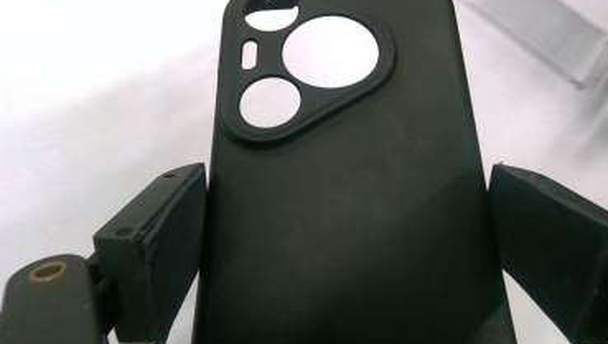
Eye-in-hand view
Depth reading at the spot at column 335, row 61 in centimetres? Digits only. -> 25.1
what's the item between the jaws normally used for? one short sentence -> It's normally fitted onto a phone to protect it from knocks and scratches.
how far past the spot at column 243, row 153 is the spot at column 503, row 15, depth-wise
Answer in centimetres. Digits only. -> 21.0
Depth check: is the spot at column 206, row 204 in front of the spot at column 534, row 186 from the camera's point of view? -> Nope.
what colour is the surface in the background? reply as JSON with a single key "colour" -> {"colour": "white"}
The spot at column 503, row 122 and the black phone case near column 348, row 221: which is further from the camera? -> spot at column 503, row 122
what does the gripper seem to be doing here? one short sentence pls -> It seems to be gripping a phone case by its sides.
